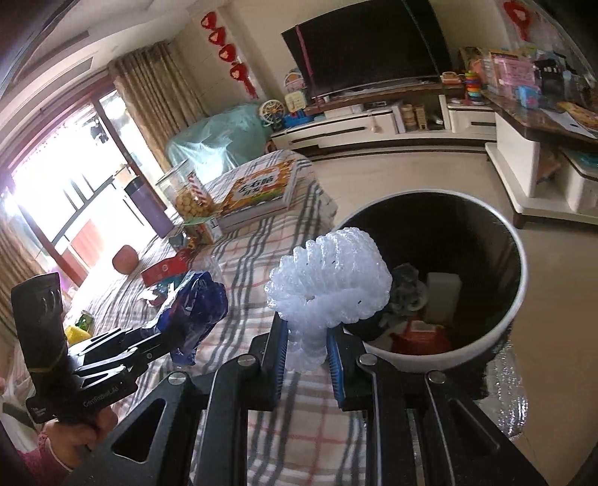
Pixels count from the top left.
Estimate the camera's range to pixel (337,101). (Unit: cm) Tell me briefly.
The camera is separated from pixel (337,101) by 150.1 centimetres.
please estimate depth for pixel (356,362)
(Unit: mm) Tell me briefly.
In camera coordinates, pixel (356,362) has a depth of 74 millimetres.
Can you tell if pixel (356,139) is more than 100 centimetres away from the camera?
yes
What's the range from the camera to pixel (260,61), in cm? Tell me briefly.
From the lens, pixel (260,61) is about 174.7 centimetres away.
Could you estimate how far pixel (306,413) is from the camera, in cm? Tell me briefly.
The range from the camera to pixel (306,413) is 13.6 centimetres.
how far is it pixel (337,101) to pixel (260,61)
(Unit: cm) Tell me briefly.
Straight-line distance, pixel (337,101) to pixel (260,61): 102.5 centimetres.
